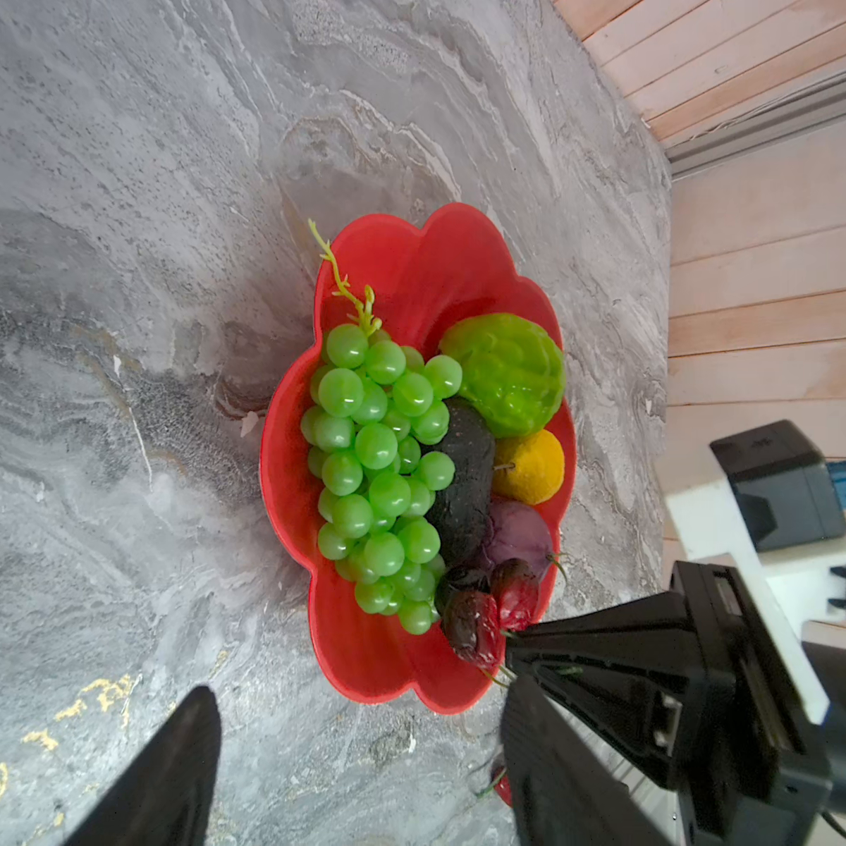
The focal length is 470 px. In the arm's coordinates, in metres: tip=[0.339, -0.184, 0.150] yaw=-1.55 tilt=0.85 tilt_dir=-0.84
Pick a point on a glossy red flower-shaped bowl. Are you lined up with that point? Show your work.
Glossy red flower-shaped bowl: at (442, 274)
Going straight down, the gripper lands at: (138, 581)
Error right in the image ≈ 0.155 m
Error up in the image ≈ 0.149 m
Image right, in the arm's axes = (cos(yaw), sin(yaw)) = (cos(-1.55), sin(-1.55)) = (0.021, -1.000)
Image up, in the arm's axes = (-sin(yaw), cos(yaw)) = (1.000, 0.021)
Move = error right × image right + error up × image up = 0.155 × (0.021, -1.000) + 0.149 × (1.000, 0.021) = (0.152, -0.152) m
Target = tip + move = (0.339, -0.184) + (0.152, -0.152) = (0.491, -0.336) m
Length of the move = √(0.152² + (-0.152)²) = 0.215 m
Lined up (within 0.02 m)? 0.215 ≥ 0.02, so no
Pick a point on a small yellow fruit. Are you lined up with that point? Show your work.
Small yellow fruit: at (531, 462)
Going straight down, the gripper lands at: (138, 581)
Error right in the image ≈ 0.212 m
Error up in the image ≈ 0.046 m
Image right, in the arm's axes = (cos(yaw), sin(yaw)) = (cos(-1.55), sin(-1.55)) = (0.021, -1.000)
Image up, in the arm's axes = (-sin(yaw), cos(yaw)) = (1.000, 0.021)
Move = error right × image right + error up × image up = 0.212 × (0.021, -1.000) + 0.046 × (1.000, 0.021) = (0.050, -0.211) m
Target = tip + move = (0.339, -0.184) + (0.050, -0.211) = (0.389, -0.395) m
Length of the move = √(0.050² + (-0.211)²) = 0.217 m
Lined up (within 0.02 m)? 0.217 ≥ 0.02, so no
